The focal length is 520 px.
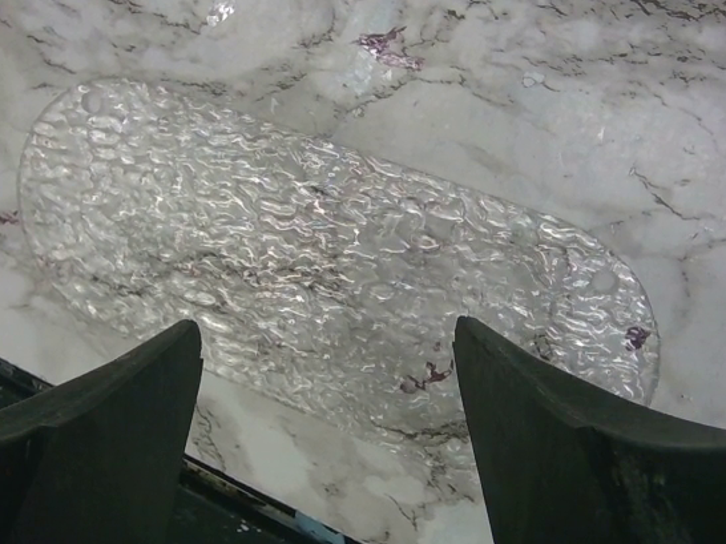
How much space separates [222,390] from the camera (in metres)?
0.245

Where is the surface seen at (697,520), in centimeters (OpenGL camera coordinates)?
(3.3, -2.5, -5.2)

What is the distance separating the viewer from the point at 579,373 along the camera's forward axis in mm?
210

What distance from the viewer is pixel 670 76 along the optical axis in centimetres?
18.4

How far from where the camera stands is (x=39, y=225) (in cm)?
25.0

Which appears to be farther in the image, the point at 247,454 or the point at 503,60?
the point at 247,454

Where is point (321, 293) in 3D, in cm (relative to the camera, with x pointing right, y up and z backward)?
(-1.8, -0.9, -22.6)

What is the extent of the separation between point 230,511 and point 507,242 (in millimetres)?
188

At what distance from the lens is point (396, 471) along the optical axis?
234 millimetres

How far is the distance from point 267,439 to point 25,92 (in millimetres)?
200

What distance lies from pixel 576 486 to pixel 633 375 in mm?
155

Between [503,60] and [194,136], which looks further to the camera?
[194,136]

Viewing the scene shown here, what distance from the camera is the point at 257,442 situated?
0.811ft

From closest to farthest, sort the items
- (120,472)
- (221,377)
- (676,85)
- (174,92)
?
1. (120,472)
2. (676,85)
3. (174,92)
4. (221,377)

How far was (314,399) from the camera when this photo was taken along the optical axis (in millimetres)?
236

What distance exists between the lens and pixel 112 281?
24.7 centimetres

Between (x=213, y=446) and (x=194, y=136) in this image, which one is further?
(x=213, y=446)

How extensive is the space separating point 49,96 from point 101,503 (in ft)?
0.713

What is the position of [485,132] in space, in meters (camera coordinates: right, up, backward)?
(0.047, 0.054, -0.200)

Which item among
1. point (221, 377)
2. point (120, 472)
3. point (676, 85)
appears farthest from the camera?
point (221, 377)

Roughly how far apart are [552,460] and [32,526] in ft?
0.242

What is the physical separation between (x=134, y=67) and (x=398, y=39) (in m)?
0.117

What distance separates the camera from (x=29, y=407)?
0.085 metres
